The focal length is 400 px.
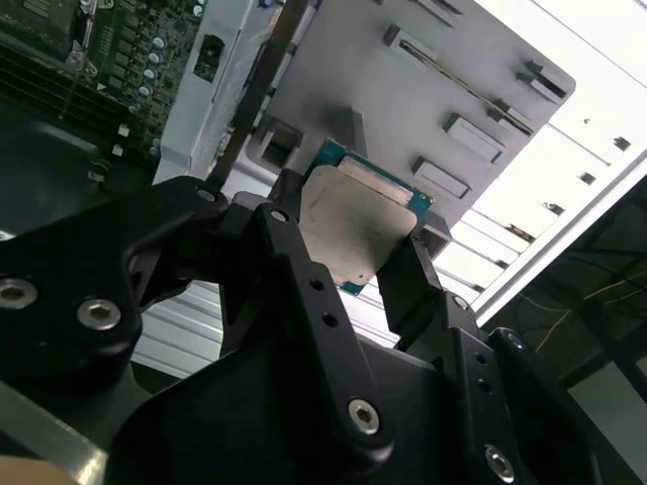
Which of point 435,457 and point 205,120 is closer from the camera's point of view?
point 435,457

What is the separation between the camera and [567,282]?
4.685 ft

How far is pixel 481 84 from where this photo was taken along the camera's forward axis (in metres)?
0.34

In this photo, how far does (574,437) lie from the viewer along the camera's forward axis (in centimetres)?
8.8

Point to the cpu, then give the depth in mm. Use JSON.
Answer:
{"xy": [359, 227], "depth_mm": 149}

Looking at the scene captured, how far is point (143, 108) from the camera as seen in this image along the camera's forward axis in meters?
0.34

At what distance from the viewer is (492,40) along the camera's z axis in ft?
1.04

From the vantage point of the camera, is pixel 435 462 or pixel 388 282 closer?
pixel 435 462

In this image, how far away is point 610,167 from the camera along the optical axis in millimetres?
378

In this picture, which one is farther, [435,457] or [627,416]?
[627,416]

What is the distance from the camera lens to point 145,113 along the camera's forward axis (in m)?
0.34

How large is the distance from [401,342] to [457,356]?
0.04 meters

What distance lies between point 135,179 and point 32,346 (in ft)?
1.09

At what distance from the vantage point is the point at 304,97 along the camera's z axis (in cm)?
34.7

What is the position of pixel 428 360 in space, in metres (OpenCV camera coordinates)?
(0.028, 0.032, 0.105)

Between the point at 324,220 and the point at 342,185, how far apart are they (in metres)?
0.02

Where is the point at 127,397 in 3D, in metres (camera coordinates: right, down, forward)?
(-0.030, 0.025, 0.062)

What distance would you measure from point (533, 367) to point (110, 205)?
0.367ft

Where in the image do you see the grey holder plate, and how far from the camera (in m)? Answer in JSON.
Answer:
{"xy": [445, 91], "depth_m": 0.340}
